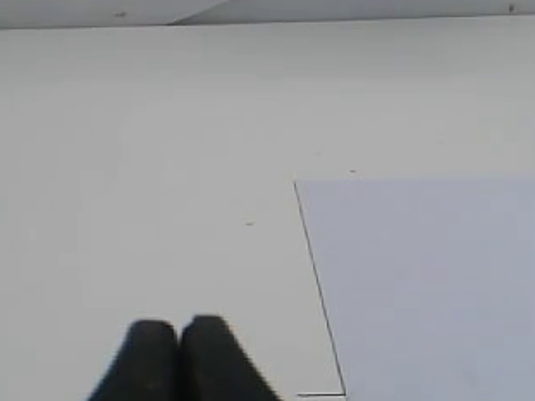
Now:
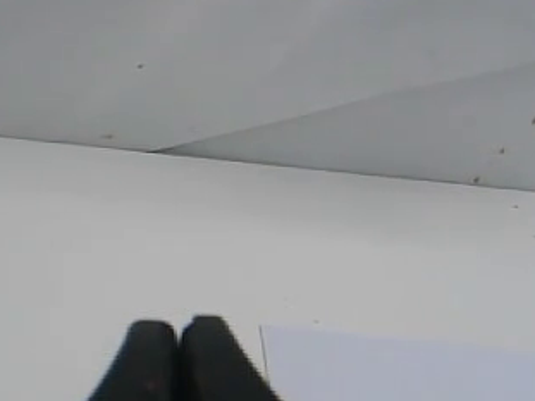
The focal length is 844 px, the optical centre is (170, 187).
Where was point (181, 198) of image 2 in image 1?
[202, 67]
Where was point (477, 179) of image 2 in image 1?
[512, 8]
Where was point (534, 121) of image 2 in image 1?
out of view
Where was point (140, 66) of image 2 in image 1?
out of view
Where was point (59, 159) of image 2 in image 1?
[73, 43]
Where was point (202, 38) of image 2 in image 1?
out of view
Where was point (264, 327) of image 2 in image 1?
[299, 183]
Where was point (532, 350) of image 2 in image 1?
out of view
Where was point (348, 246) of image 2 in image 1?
[380, 93]
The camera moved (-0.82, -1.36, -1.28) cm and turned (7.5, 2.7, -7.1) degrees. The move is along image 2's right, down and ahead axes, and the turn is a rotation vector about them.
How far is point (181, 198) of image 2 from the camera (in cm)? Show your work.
In image 1: (202, 67)
Lens distortion: small
Without the rotation = (202, 67) rotated by (-7.5, -2.7, 7.1) degrees = (170, 180)
Disparity in y = 180 - 198 = -18 px
Pixels from centre = 180 - 187 = -7 px
Depth = (focal length * move down - pixels from centre * move ahead) / disparity = (844 * (-1.36) - (-7) * (-1.28)) / (-18) = (-1147.84 - 8.96) / (-18) = -1156.8 / (-18) = 64.3 cm
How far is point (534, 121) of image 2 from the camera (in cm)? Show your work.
In image 1: out of view, so can't triangulate
Depth: about 71.7 cm
